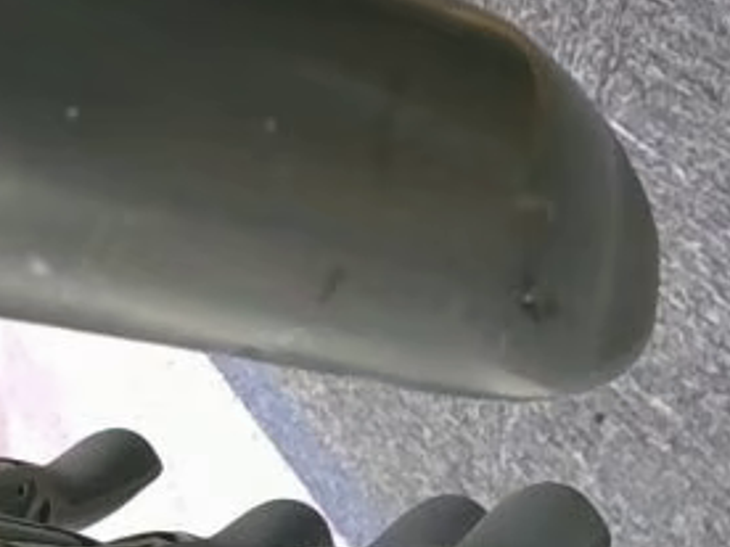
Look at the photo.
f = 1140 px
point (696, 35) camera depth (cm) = 88
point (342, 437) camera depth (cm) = 164
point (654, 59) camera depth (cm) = 92
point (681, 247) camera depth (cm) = 96
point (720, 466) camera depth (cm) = 101
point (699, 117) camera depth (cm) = 90
